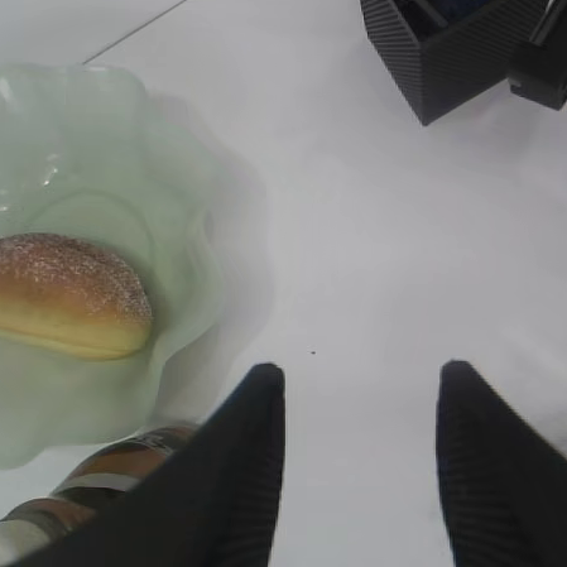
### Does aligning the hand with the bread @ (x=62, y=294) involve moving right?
no

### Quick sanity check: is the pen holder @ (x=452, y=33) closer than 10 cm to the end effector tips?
no

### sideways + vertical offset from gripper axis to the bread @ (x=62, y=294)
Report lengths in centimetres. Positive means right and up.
[-15.0, -6.7]

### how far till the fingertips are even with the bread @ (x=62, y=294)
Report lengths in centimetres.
18.8

